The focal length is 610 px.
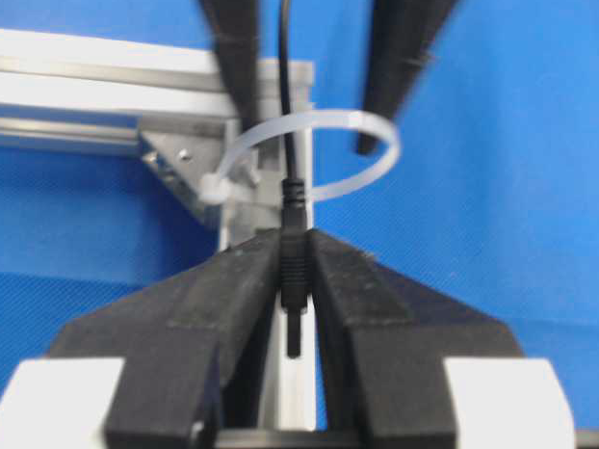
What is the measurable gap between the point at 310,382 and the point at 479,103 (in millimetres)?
155

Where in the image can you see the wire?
[283, 81]

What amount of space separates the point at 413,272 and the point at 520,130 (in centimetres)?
8.8

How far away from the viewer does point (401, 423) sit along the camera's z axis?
0.06 metres

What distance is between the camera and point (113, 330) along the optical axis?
0.246ft

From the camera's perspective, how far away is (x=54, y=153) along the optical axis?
0.22 m

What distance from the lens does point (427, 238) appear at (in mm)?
235

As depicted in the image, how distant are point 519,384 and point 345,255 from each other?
57mm

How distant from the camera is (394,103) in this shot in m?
0.16

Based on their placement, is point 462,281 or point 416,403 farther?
point 462,281

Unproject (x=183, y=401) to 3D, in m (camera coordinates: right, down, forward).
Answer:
(-0.012, 0.018, 0.064)

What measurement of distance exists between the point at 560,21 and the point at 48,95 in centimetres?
24.1

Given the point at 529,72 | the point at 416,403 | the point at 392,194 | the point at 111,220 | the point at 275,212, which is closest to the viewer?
the point at 416,403

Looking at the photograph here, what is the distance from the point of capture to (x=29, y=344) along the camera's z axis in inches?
7.56

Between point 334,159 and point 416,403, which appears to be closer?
point 416,403

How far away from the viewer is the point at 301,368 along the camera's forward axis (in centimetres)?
18.1

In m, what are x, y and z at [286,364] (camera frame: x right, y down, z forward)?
(-0.004, 0.042, 0.184)

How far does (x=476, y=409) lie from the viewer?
6.3cm
